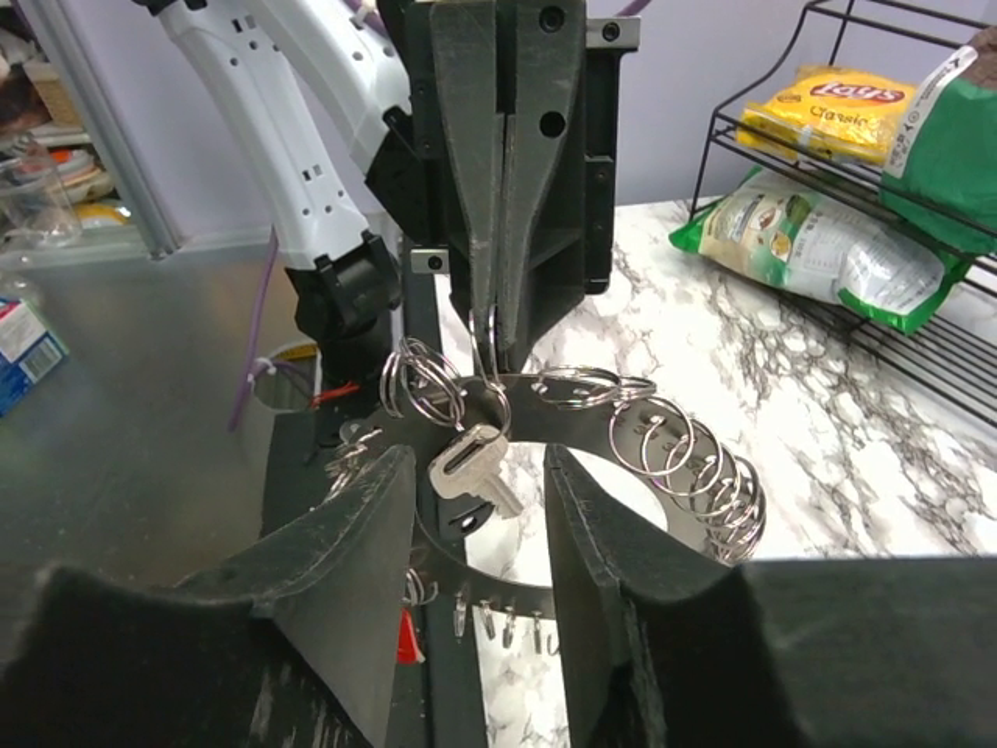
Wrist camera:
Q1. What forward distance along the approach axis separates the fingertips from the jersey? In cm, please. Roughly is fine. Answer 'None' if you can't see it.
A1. None

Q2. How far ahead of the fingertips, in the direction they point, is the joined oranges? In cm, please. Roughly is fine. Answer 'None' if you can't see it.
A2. None

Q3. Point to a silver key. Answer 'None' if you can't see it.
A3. (474, 465)

